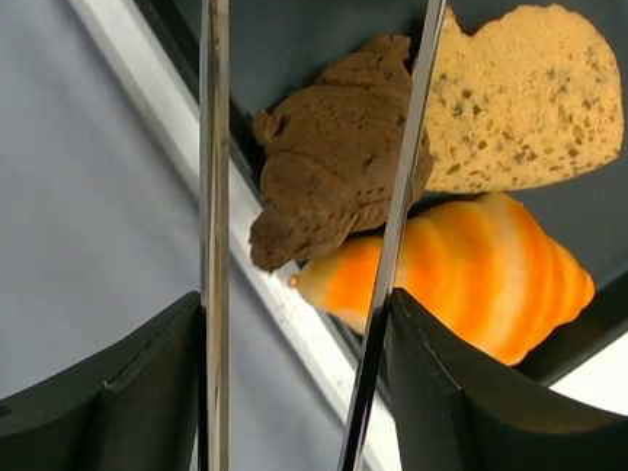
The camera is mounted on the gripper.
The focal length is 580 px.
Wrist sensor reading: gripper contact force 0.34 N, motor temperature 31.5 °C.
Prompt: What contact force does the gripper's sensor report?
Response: The sensor reports a gripper contact force of 0.34 N.

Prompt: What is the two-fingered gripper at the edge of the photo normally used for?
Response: It is normally used for grasping and holding objects so that they can be moved.

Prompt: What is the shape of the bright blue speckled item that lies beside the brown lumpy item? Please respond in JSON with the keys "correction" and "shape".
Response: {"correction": "The speckled item is tan, not bright blue.", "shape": "flat, with rounded lobes like a slice of bread"}

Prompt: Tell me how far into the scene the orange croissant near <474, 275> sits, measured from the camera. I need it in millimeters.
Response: 240 millimeters

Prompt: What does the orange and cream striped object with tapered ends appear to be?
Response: It appears to be a croissant, possibly an imitation one.

